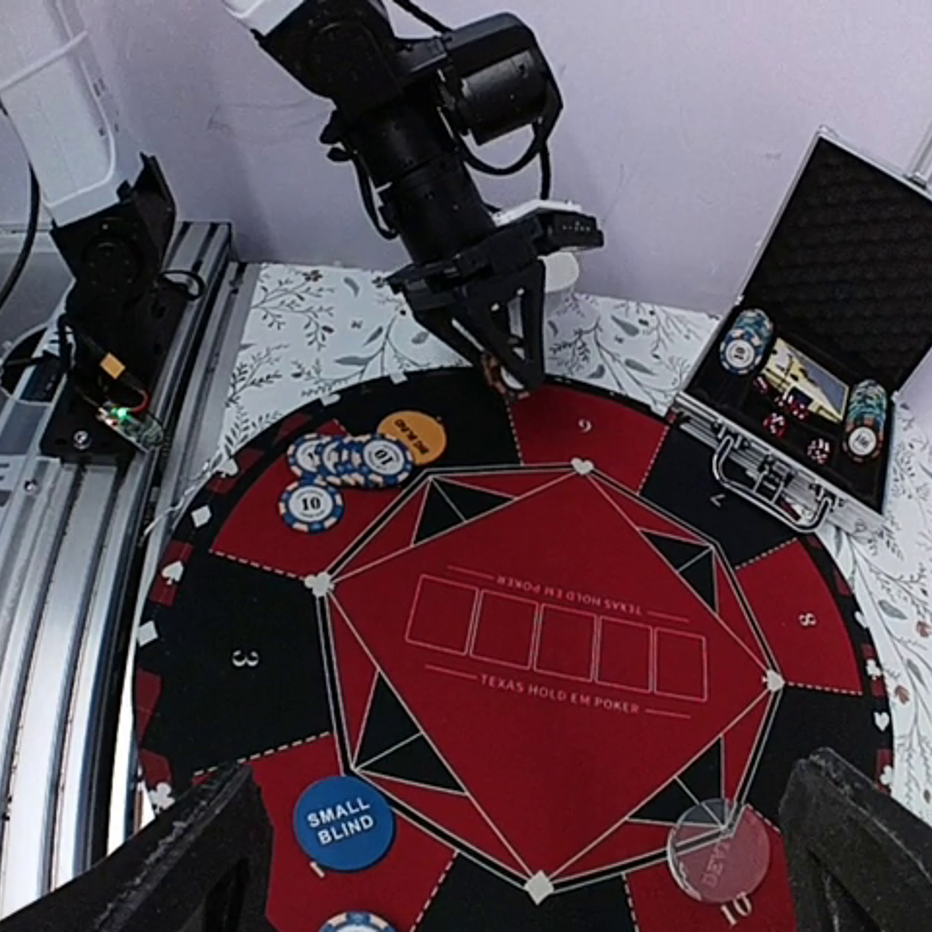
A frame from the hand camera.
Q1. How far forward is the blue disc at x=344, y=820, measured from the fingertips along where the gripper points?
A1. 4.6 in

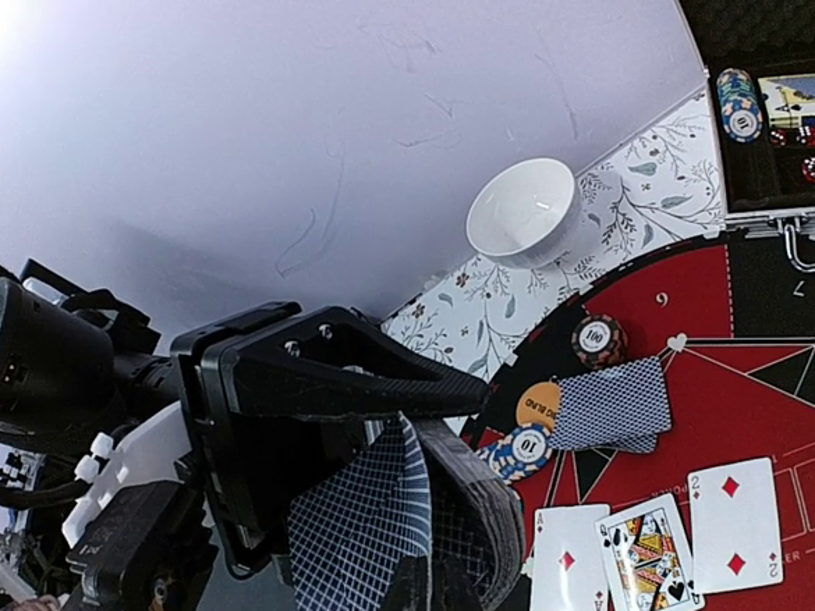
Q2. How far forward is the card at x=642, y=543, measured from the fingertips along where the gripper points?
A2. 5.1 in

